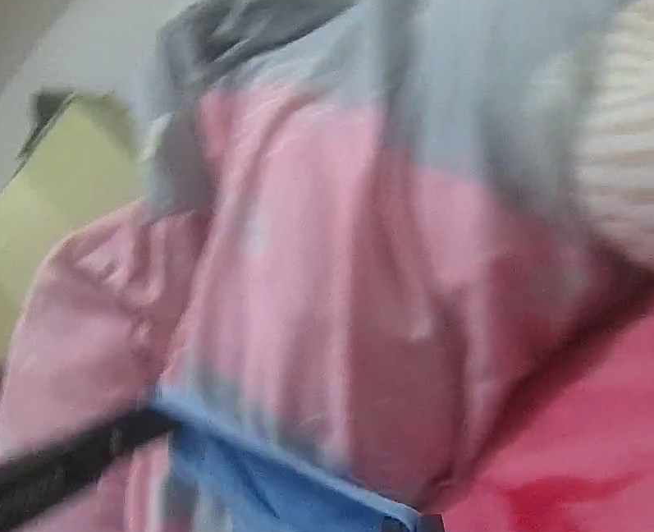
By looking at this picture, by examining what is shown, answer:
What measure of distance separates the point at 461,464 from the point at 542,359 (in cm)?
7.2

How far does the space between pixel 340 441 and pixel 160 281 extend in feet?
0.864

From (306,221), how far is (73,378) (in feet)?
0.925

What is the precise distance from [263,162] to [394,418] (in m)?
0.182

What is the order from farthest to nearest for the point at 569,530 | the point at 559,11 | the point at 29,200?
1. the point at 29,200
2. the point at 559,11
3. the point at 569,530

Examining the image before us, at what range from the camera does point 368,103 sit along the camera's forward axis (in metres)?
0.366

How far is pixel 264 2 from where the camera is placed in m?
0.499

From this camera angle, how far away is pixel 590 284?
0.971ft

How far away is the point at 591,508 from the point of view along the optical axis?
0.718 ft

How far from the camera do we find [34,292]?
1.739 ft

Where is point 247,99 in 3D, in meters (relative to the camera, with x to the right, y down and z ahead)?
(-0.061, -0.125, 0.451)

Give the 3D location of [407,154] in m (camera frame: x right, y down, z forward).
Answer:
(0.043, -0.062, 0.338)

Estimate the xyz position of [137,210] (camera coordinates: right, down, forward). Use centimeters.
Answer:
(-17.2, -5.4, 54.5)

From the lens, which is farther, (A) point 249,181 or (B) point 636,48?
(A) point 249,181

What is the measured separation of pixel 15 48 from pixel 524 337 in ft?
9.200

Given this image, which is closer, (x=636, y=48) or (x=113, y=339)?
(x=636, y=48)

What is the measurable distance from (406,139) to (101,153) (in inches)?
74.28

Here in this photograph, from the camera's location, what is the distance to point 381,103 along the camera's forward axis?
1.186ft

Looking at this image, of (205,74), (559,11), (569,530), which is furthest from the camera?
(205,74)

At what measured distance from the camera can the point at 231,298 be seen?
36.5 centimetres

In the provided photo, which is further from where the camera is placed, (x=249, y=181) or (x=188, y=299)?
(x=188, y=299)

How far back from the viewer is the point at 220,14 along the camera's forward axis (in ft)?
1.637

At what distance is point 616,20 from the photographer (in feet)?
0.878
